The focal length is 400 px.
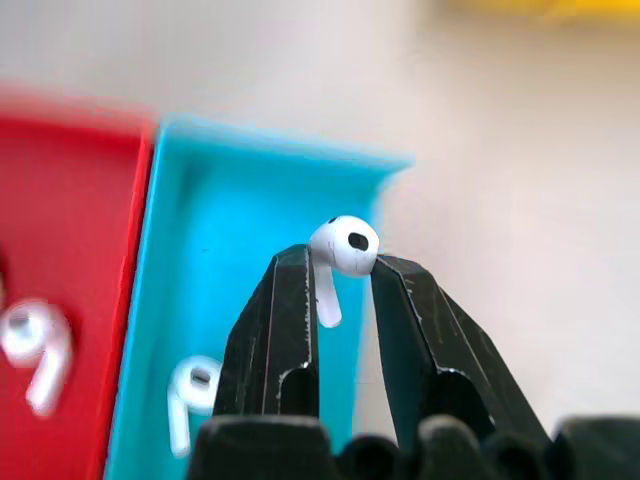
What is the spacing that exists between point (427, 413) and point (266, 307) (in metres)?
0.03

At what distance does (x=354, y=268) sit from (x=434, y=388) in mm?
40

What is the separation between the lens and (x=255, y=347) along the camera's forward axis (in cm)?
6.3

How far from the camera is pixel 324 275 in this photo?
0.11m

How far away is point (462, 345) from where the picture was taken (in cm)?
6.6

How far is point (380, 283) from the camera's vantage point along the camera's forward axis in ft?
0.30

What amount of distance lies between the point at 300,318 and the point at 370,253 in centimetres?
3.3

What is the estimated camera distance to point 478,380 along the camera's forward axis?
2.38 inches

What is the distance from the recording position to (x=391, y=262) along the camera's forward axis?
91mm

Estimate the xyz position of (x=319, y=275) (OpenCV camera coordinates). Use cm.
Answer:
(0.1, 1.0, 10.8)

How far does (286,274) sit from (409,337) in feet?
0.09

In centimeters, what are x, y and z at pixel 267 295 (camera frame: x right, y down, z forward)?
(-0.9, 1.0, 7.3)

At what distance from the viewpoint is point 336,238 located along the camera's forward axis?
9.4 centimetres

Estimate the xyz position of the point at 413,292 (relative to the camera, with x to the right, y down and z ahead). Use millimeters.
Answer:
(19, 10, 75)

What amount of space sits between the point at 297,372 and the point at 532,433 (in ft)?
0.11

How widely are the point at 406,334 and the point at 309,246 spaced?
40 millimetres

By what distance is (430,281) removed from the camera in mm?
79

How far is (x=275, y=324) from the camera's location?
0.220 feet
